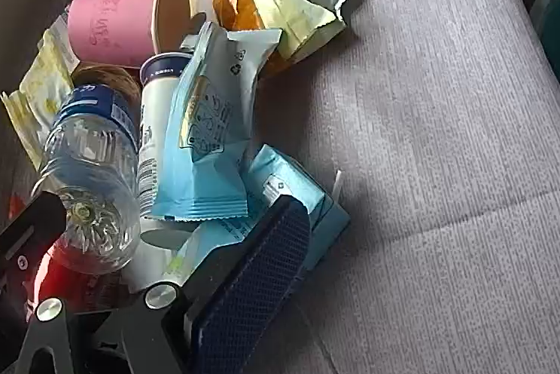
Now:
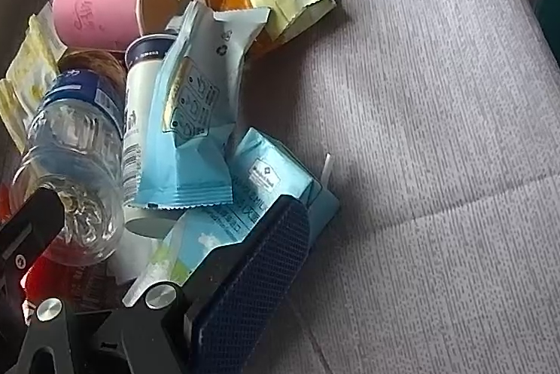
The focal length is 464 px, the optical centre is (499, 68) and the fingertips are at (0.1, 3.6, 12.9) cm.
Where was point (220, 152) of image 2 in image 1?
[235, 168]
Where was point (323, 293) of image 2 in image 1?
[333, 302]
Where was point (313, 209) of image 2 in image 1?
[324, 223]
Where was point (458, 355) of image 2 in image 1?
[462, 362]
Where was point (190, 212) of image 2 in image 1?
[206, 224]
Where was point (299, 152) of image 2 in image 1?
[311, 168]
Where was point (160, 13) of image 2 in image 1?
[174, 31]
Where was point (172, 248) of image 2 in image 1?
[187, 259]
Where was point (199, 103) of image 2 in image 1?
[214, 120]
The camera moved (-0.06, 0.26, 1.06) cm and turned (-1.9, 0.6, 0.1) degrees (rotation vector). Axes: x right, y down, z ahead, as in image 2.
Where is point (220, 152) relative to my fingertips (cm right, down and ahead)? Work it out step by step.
In image 1: (235, 168)
Lens distortion: too large to triangulate
Depth ~ 17.8 cm
Right of the camera ~ -12.5 cm
Down from the camera ~ 3.8 cm
Offset = (right, down, depth) - fingertips = (-12.5, 3.8, 17.8) - (0.1, 3.6, 12.9) = (-12.6, 0.2, 4.9) cm
Would the fingertips close on that exact spot? no
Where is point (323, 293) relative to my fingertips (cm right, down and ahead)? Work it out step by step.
In image 1: (333, 302)
Lens distortion: too large to triangulate
Depth ~ 18.9 cm
Right of the camera ~ -8.3 cm
Down from the camera ~ 10.6 cm
Offset = (right, down, depth) - fingertips = (-8.3, 10.6, 18.9) - (0.1, 3.6, 12.9) = (-8.4, 7.0, 6.0) cm
Would the fingertips close on that exact spot? no
